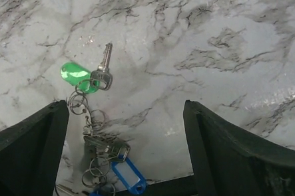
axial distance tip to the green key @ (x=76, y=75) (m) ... 0.112
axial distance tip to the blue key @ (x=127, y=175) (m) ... 0.022
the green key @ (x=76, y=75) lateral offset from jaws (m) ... left: 0.060
